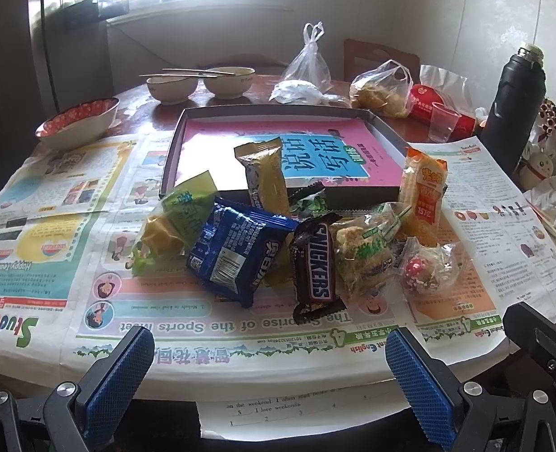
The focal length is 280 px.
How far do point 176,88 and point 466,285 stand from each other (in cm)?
57.1

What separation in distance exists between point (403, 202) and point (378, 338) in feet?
0.435

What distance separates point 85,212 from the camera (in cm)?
25.4

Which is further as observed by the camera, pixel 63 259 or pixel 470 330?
pixel 63 259

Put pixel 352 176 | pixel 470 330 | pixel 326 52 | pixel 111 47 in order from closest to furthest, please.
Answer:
pixel 470 330 → pixel 352 176 → pixel 111 47 → pixel 326 52

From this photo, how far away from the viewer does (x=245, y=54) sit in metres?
1.195

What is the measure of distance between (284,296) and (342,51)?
58.06 inches

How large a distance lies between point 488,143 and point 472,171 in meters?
0.107

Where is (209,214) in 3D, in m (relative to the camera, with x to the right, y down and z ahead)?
(-0.055, -0.010, 0.221)

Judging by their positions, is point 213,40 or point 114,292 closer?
point 114,292

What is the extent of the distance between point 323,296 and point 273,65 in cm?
132.4

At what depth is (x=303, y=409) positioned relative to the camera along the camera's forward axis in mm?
147

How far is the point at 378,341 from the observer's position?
6.93 inches

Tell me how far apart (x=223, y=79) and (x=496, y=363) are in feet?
1.978

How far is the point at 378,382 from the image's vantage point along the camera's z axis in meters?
0.157

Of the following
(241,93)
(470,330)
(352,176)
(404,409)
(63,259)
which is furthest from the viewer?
(241,93)

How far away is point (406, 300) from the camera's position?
20.7 cm

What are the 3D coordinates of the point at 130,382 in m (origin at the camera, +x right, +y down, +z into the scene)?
(-0.053, 0.055, 0.078)

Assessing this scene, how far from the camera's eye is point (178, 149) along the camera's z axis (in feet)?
1.047

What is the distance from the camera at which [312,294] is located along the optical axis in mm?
185

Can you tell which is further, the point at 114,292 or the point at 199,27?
the point at 199,27

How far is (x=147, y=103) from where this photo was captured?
0.537 metres

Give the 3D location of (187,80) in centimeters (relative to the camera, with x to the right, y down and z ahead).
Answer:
(-17.7, -29.3, 48.1)
